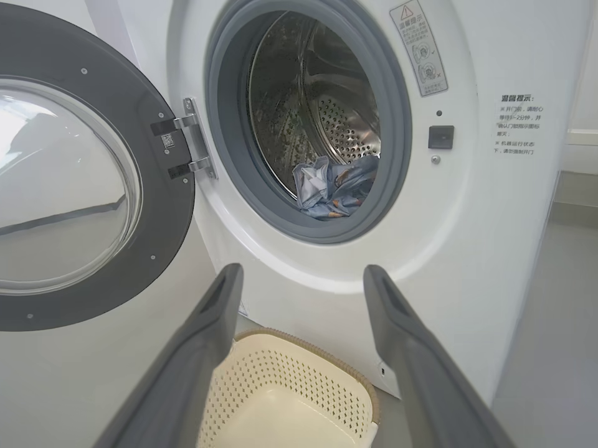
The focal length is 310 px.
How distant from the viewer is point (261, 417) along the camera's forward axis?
543 mm

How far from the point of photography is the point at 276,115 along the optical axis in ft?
2.456

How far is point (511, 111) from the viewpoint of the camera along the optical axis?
24.3 centimetres

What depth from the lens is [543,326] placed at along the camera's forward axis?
61.8cm

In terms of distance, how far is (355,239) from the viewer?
432mm

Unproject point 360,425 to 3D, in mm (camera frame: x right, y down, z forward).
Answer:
(97, 323, 462)

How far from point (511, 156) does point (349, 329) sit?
0.348m

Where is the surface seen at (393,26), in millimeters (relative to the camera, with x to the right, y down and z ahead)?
(84, -178, 287)

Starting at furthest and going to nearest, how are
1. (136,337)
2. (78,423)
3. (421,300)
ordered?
(136,337), (78,423), (421,300)

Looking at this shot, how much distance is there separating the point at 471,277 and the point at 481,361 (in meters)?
0.124

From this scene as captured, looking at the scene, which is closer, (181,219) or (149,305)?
(181,219)

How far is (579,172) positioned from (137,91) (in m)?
1.298

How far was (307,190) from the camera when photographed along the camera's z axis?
0.536m

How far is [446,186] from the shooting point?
31.7 centimetres

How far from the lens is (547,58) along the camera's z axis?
217 millimetres

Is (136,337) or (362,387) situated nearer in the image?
(362,387)

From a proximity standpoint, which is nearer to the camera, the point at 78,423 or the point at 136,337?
the point at 78,423

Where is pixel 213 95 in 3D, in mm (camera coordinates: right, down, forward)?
(-131, -195, 475)

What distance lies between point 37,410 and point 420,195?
0.885 metres

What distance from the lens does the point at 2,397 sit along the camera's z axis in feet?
2.128

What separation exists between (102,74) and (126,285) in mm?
335

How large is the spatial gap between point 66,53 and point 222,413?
24.05 inches

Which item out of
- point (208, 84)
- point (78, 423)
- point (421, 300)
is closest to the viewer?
point (421, 300)
